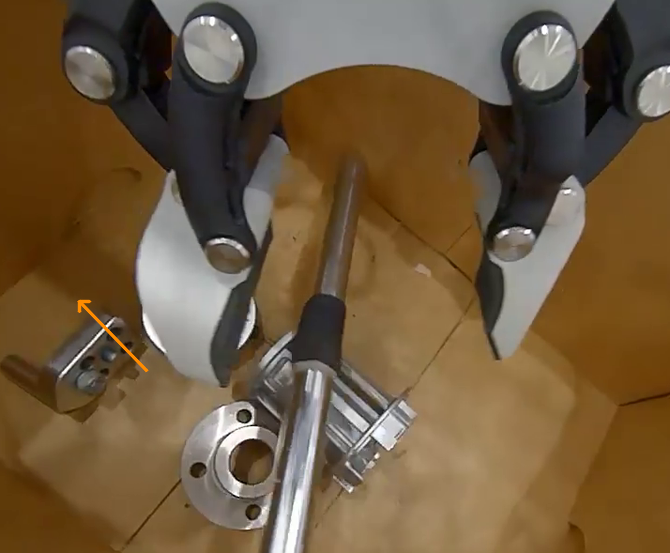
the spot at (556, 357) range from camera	10 inches
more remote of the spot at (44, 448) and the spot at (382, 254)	The spot at (382, 254)
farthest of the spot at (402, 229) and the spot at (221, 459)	The spot at (402, 229)
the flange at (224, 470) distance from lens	7 inches
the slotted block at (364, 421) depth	7 inches
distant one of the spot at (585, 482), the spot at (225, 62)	The spot at (585, 482)
